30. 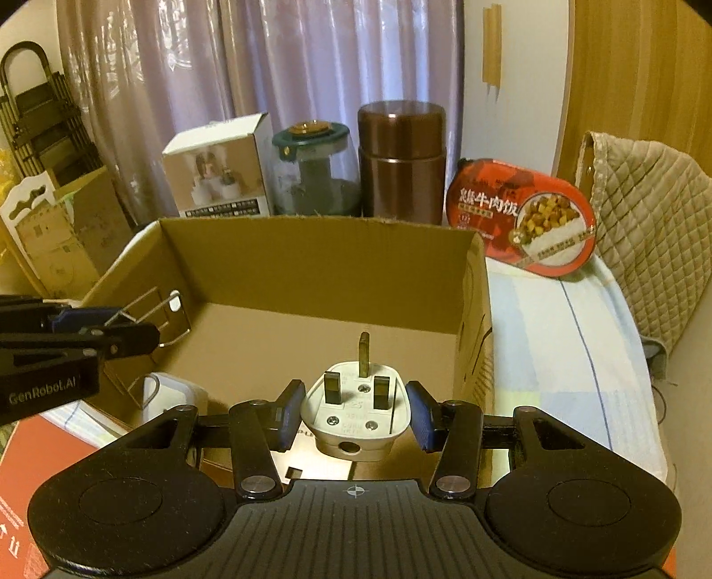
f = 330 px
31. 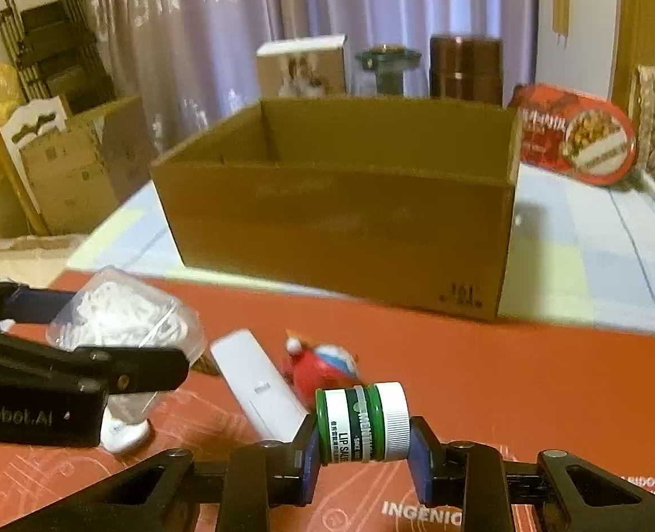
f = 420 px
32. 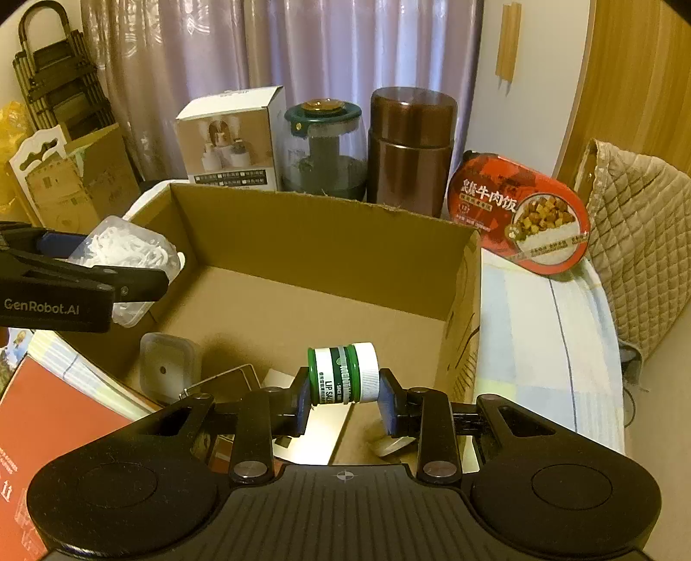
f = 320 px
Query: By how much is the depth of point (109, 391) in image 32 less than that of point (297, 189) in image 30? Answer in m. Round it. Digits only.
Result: 0.11
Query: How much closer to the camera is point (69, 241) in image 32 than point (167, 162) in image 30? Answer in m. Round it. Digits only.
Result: 0.18
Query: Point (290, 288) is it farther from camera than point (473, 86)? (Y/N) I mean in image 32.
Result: N
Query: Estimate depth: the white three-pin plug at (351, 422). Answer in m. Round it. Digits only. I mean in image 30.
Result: 0.11
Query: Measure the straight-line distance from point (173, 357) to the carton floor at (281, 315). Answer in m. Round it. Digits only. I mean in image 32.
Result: 0.13
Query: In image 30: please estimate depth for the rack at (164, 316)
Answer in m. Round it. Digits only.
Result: 0.34
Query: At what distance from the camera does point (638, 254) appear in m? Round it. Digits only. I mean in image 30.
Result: 0.40
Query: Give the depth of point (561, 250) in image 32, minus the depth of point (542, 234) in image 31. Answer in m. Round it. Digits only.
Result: -0.08
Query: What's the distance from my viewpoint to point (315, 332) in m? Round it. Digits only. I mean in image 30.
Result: 0.35
